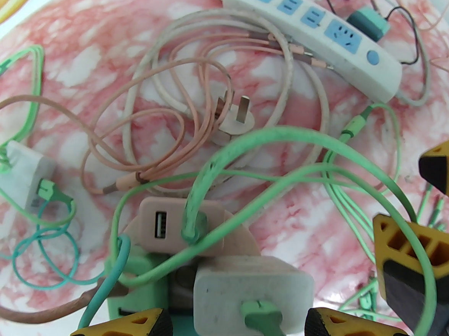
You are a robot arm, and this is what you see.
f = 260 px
If a robot used the white power strip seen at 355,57's position as its estimate of where the white adapter block seen at 226,281 is, which way would that estimate be off in the image, left or right?
Answer: Right
Which direction of camera yaw, left or right, would bring the teal plug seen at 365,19 closer to the middle of the image?
Answer: Right
In normalised coordinates running from -1 at the right edge to +1 at the left edge, is the teal plug's horizontal coordinate negative or positive?
Answer: Negative
Someone faces the lens and wants the white adapter block seen at 226,281. Starting from the white power strip, which way should they reach, their right or left?
Answer: Right
Does the white power strip fall short of being as close to the camera as the white adapter block seen at 226,281?
Answer: Yes
Would the white power strip have a bigger row number than the white adapter block seen at 226,281 in an image array where row 0 is the top?
Answer: No
